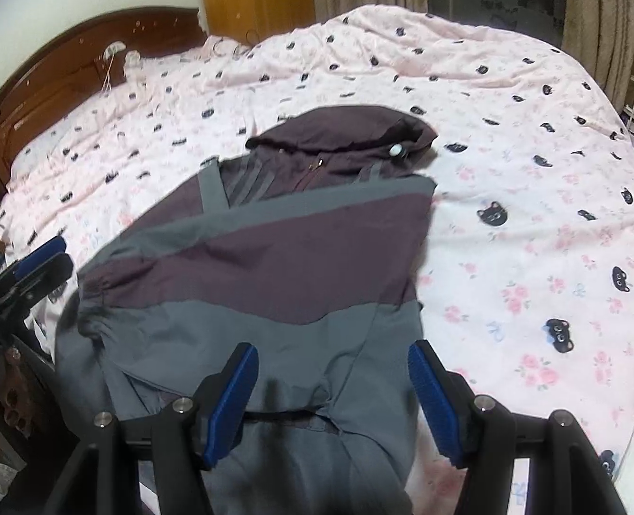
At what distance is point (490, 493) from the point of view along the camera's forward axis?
0.122 ft

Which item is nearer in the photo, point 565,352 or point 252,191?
point 565,352

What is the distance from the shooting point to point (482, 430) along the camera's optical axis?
0.191 ft

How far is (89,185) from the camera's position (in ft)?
1.473

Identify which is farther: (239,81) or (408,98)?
(239,81)

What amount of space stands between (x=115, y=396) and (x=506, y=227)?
356 millimetres

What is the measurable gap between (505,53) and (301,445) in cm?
89.2

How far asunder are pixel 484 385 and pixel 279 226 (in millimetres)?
185

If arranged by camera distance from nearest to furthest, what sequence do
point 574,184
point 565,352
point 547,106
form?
1. point 565,352
2. point 574,184
3. point 547,106

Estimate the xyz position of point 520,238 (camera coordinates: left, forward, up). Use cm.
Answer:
(-19.2, 22.7, 2.0)

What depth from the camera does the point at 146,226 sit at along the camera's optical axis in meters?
0.260

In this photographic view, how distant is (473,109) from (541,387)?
0.505 meters

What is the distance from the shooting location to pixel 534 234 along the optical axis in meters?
0.226

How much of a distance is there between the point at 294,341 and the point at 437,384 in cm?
9.2

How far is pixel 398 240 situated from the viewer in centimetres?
19.8

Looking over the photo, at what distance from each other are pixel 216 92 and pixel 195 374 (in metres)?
0.895

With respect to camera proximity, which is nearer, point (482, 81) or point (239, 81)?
point (482, 81)

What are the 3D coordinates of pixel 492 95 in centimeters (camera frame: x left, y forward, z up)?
(-38.4, 49.1, 37.0)

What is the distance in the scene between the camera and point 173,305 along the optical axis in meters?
0.170

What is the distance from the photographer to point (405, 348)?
15.3 cm

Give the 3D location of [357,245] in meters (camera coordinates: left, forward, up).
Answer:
(-0.028, 0.201, 0.008)

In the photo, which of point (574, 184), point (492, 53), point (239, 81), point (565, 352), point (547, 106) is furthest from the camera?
point (239, 81)

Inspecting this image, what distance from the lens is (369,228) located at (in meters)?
0.209
